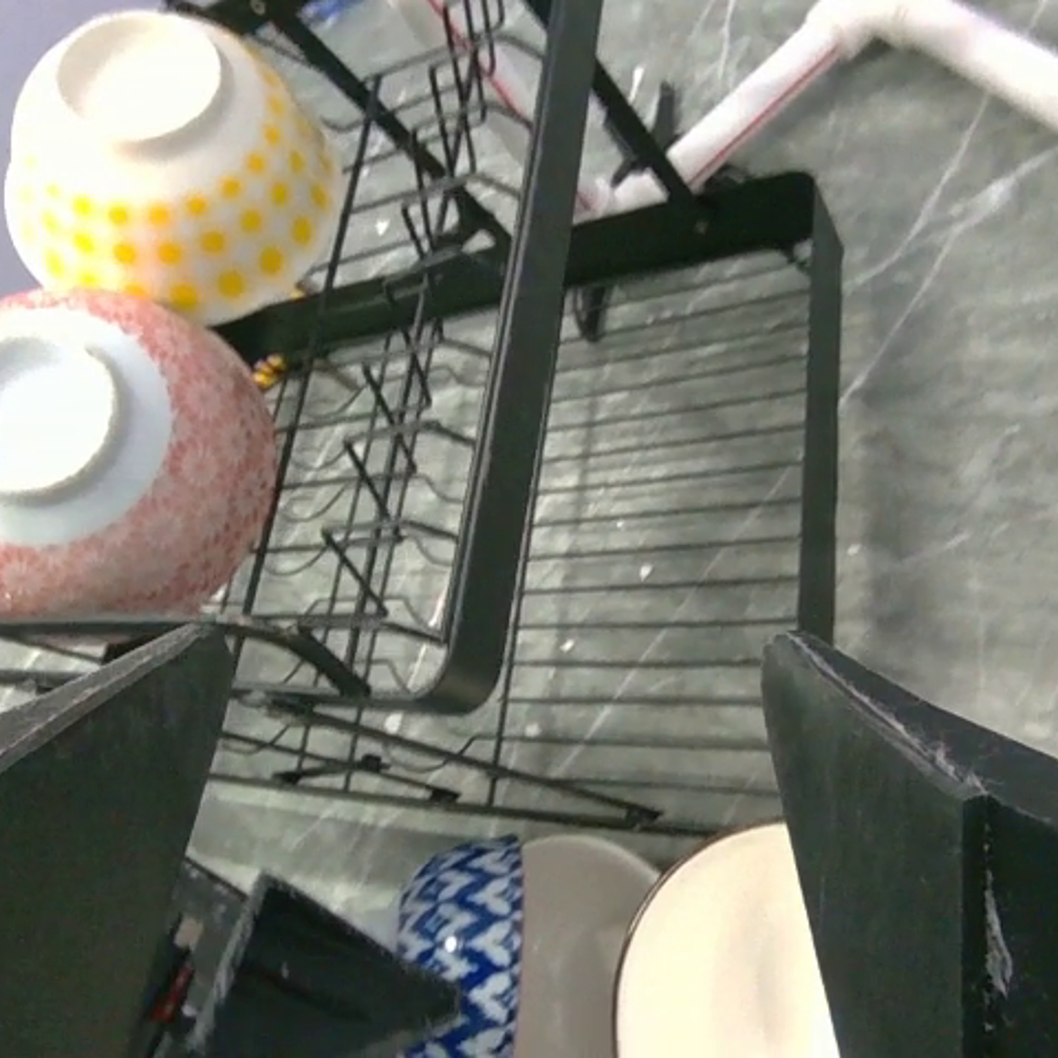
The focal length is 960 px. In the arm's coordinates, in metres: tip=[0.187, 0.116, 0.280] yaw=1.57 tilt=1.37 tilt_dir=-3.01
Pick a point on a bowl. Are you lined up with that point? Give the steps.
Bowl: at (82, 424)
Where the gripper would land if it went straight down: (915, 848)
Error right in the picture ≈ -0.141 m
Error up in the picture ≈ 0.090 m
Picture right, in the arm's axes = (cos(yaw), sin(yaw)) = (cos(1.57), sin(1.57)) = (0.001, 1.000)
Picture up, in the arm's axes = (-sin(yaw), cos(yaw)) = (-1.000, 0.001)
Move = error right · picture right + error up · picture up = -0.141 · (0.001, 1.000) + 0.090 · (-1.000, 0.001) = (-0.090, -0.141) m
Goal = tip + move = (0.187, 0.116) + (-0.090, -0.141) = (0.097, -0.025) m
Distance to move = √((-0.090)² + (-0.141)²) = 0.167 m
Lined up (within 0.02 m)? 0.167 ≥ 0.02, so no
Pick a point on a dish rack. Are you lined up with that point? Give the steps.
Dish rack: at (549, 545)
Where the gripper would land if it went straight down: (915, 848)
Error right in the picture ≈ -0.157 m
Error up in the picture ≈ 0.162 m
Picture right, in the arm's axes = (cos(yaw), sin(yaw)) = (cos(1.57), sin(1.57)) = (0.001, 1.000)
Picture up, in the arm's axes = (-sin(yaw), cos(yaw)) = (-1.000, 0.001)
Move = error right · picture right + error up · picture up = -0.157 · (0.001, 1.000) + 0.162 · (-1.000, 0.001) = (-0.162, -0.157) m
Goal = tip + move = (0.187, 0.116) + (-0.162, -0.157) = (0.025, -0.041) m
Distance to move = √((-0.162)² + (-0.157)²) = 0.226 m
Lined up (within 0.02 m)? 0.226 ≥ 0.02, so no
